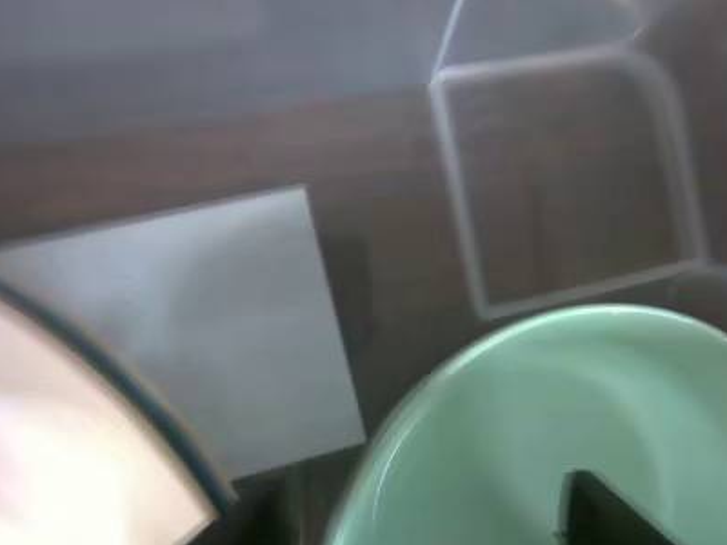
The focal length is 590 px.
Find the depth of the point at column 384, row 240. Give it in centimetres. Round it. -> ~17 cm
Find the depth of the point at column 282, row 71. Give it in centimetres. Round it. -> ~17 cm
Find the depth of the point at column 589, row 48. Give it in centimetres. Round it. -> ~18 cm
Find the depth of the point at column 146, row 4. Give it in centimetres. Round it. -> ~16 cm
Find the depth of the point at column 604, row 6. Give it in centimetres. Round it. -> ~18 cm
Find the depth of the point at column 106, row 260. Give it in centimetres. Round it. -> ~16 cm
